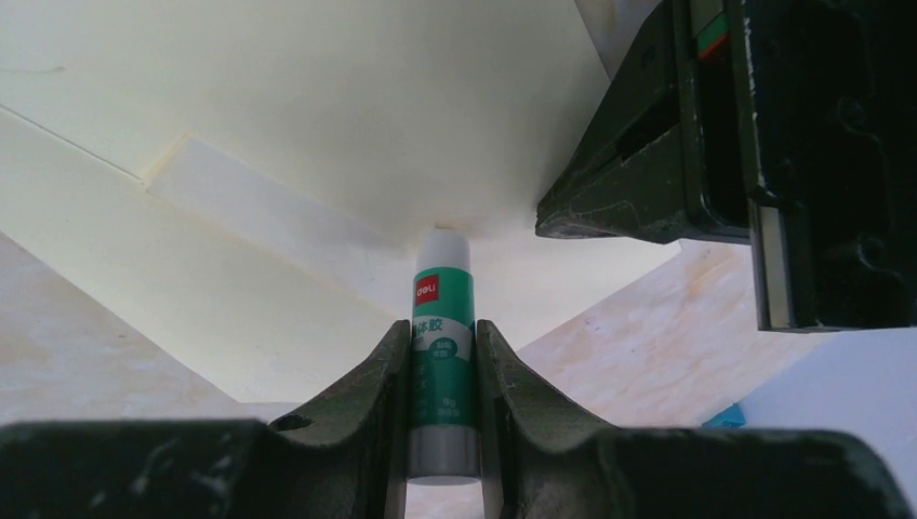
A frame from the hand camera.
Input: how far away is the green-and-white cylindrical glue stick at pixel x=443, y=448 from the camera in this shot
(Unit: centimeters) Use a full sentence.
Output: Measured from the camera, the green-and-white cylindrical glue stick at pixel x=443, y=448 is 9.5 centimeters away.
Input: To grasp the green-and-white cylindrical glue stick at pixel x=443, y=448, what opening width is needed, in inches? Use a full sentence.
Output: Side to side, the width of the green-and-white cylindrical glue stick at pixel x=443, y=448 is about 0.5 inches.
